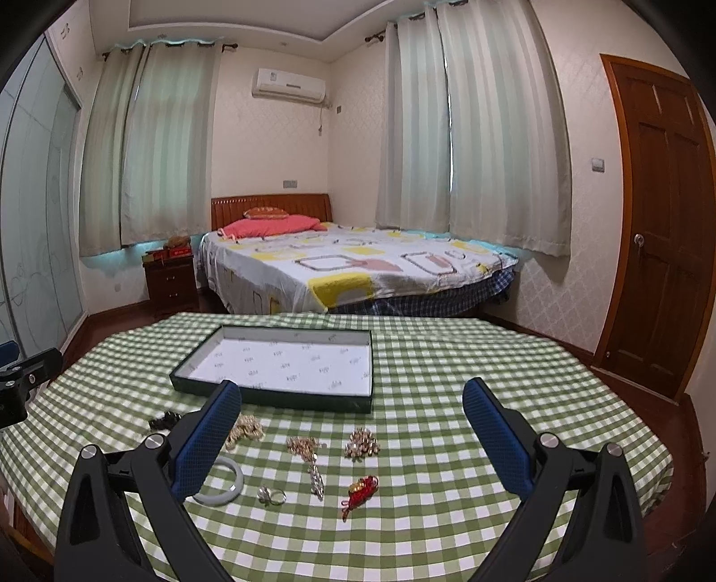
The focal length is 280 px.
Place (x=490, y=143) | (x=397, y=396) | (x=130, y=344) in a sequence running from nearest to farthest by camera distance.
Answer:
(x=397, y=396) < (x=130, y=344) < (x=490, y=143)

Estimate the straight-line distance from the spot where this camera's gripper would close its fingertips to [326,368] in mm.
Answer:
356

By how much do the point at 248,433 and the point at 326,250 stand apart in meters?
1.026

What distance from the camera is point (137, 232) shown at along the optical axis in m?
1.808

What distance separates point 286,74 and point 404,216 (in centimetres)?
209.0

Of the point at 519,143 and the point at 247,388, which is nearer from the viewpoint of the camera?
the point at 247,388

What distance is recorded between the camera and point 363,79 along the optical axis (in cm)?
215.4

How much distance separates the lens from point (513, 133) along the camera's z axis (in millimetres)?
1224

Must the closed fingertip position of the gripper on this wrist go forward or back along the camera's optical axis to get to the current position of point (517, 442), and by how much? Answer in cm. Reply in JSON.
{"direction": "back", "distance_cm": 6.2}

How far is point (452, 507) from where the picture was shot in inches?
8.34

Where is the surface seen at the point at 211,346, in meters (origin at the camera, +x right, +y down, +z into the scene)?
(-0.284, 0.081, 0.513)

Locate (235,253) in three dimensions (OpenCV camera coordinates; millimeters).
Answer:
(-610, -288, 1366)

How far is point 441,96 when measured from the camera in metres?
1.521

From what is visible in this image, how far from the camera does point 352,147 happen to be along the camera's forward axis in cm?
254.4

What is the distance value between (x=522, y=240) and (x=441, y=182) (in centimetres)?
72.2

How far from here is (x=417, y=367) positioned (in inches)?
18.76

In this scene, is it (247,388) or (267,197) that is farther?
(267,197)

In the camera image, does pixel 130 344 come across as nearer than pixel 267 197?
Yes

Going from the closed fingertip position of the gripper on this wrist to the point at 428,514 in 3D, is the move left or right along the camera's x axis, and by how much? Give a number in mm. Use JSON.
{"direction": "right", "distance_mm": 79}

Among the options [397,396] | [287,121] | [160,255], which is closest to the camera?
[397,396]

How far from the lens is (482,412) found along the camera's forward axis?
0.091 m

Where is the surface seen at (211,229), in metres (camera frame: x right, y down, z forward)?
(-1.301, -0.731, 2.288)

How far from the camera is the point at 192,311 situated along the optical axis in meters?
2.070

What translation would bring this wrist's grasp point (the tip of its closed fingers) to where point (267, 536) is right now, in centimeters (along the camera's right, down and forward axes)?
(-7.8, 18.0, 5.4)

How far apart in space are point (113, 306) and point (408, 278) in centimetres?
261.5

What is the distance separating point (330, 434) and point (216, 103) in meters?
3.020

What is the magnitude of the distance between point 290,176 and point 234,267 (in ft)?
6.091
